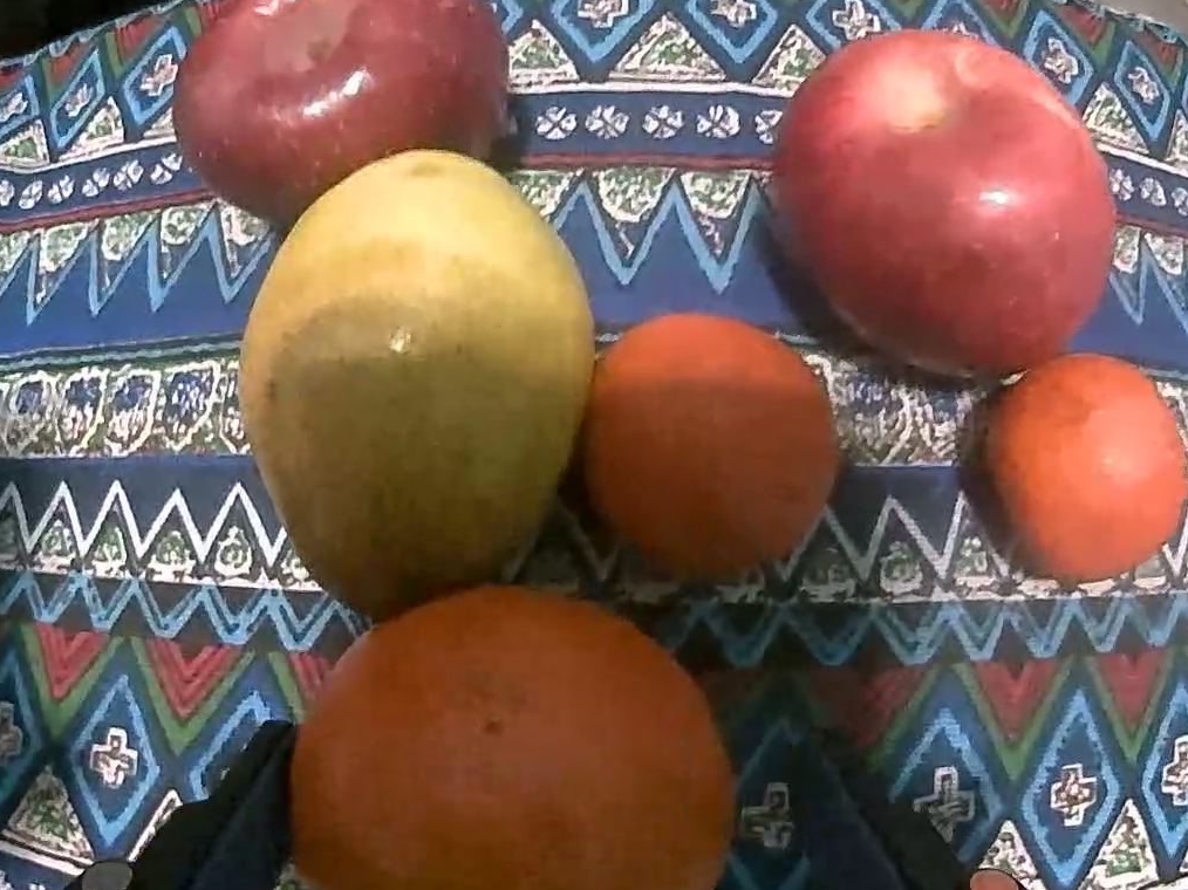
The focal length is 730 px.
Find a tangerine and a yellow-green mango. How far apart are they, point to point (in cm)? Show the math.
Tangerine: at (1087, 464), depth ≈ 10.2 cm
Yellow-green mango: at (420, 376), depth ≈ 9.5 cm
Gap across the image ≈ 11.4 cm
Depth gap = 10.2 - 9.5 = 0.7 cm
Straight-line distance = √(gap across the image² + depth gap²) = √(11.4² + 0.7²) = 11.4 cm
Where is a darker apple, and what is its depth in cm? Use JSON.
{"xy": [343, 77], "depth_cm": 11.2}
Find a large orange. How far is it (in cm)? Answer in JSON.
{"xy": [513, 806], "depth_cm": 8.2}
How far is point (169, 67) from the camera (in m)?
0.175
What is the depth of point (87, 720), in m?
0.142
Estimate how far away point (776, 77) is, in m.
0.158
